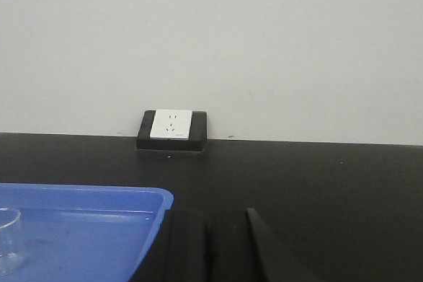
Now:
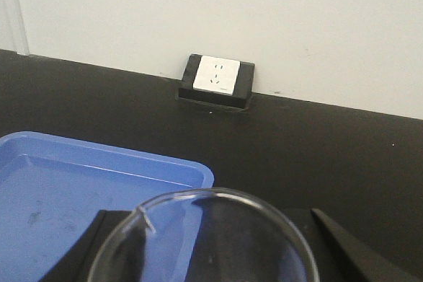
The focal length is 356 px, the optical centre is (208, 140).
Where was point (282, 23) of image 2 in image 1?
[225, 73]
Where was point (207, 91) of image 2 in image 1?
[164, 138]
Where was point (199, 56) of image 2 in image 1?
[154, 111]
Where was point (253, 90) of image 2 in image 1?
[208, 136]
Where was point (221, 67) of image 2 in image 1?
[175, 117]
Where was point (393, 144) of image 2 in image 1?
[341, 162]
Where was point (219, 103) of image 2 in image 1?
[177, 149]
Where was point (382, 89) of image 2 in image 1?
[323, 121]
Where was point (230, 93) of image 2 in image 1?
[186, 137]
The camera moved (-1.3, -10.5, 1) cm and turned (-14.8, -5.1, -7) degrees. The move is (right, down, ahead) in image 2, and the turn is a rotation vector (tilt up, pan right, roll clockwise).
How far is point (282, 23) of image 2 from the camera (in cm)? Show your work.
Same point in image 1: (225, 73)
Lens distortion: small
Without the rotation = (225, 73) rotated by (14.8, 5.1, 7) degrees = (275, -26)
Parallax in y = -26 - 23 = -49 px
Pixels from centre = -26 - 140 = -166 px
Depth = (focal length * move down - pixels from centre * move ahead) / parallax = (356 * (-10.5) - (-166) * 1) / (-49) = (-3738 - (-166)) / (-49) = -3572 / (-49) = 72.9 cm
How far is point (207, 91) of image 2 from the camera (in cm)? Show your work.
Same point in image 1: (164, 138)
Lens distortion: small
Without the rotation = (164, 138) rotated by (14.8, 5.1, 7) degrees = (201, 41)
Parallax in y = 41 - 91 = -50 px
Pixels from centre = 41 - 140 = -99 px
Depth = (focal length * move down - pixels from centre * move ahead) / parallax = (356 * (-10.5) - (-99) * 1) / (-50) = (-3738 - (-99)) / (-50) = -3639 / (-50) = 72.8 cm
